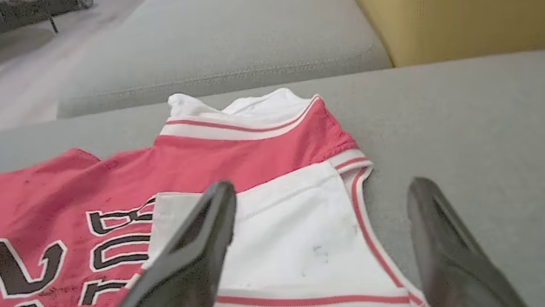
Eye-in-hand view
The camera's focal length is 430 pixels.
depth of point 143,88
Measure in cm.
69.4 centimeters.
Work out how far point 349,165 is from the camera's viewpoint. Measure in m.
0.315 meters.
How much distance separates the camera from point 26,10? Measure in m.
2.813 meters.
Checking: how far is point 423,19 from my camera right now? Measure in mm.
618 millimeters.
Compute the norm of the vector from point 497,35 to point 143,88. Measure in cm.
54.7 centimeters.
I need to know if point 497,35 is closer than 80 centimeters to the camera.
Yes.
